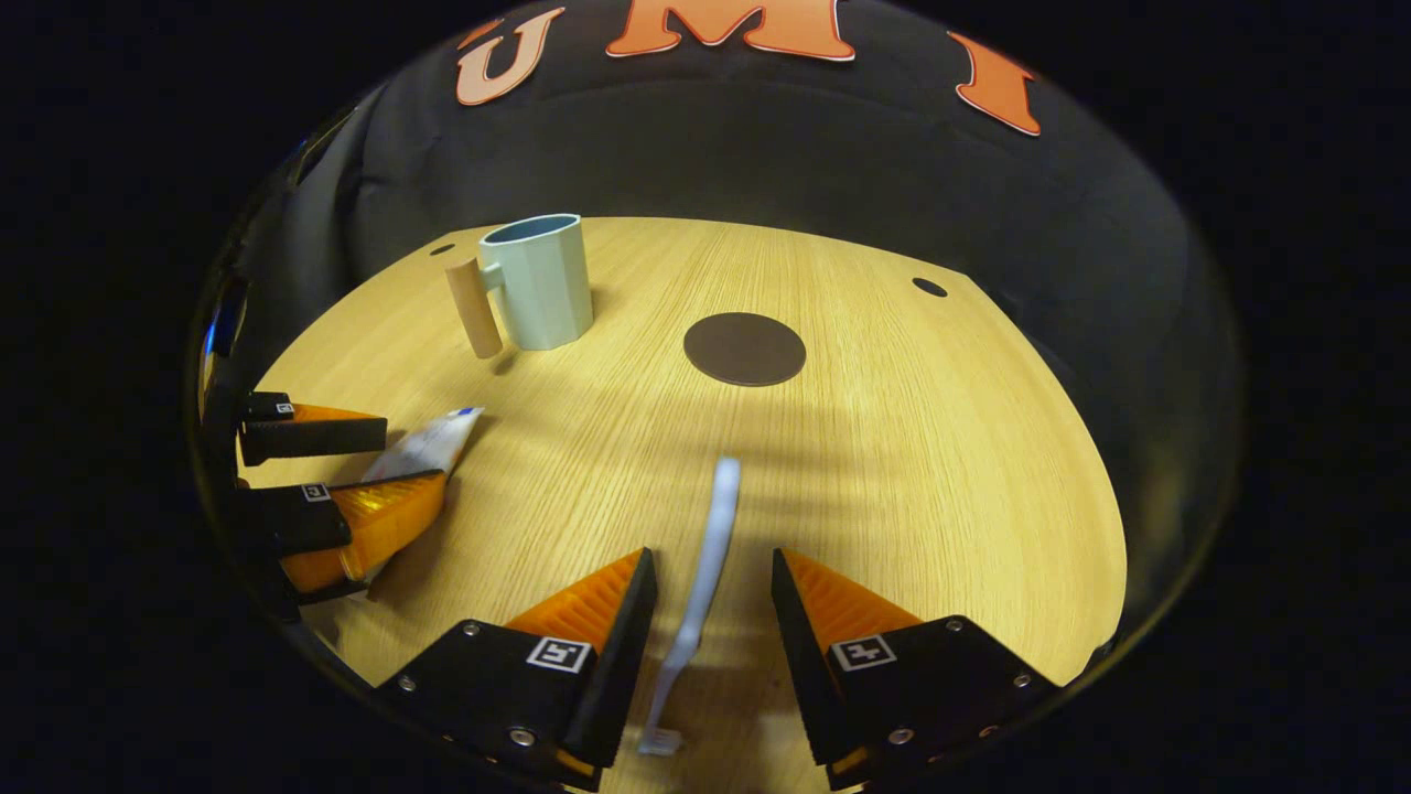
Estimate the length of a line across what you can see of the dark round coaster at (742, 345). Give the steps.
Real span ≈ 9.3 cm
Edge pixels: (685, 349), (805, 349)
Apparent span = 805 - 685 = 120 px
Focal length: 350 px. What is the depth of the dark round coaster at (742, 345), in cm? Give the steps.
Distance = focal length × real span / apparent span = 350 × 9.3 / 120 = 27.1 cm
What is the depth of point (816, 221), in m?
0.477
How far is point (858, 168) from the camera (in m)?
0.373
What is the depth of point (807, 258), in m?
0.411
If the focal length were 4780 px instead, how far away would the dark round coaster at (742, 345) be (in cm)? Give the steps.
Distance = focal length × real span / apparent span = 4780 × 9.3 / 120 = 370.4 cm
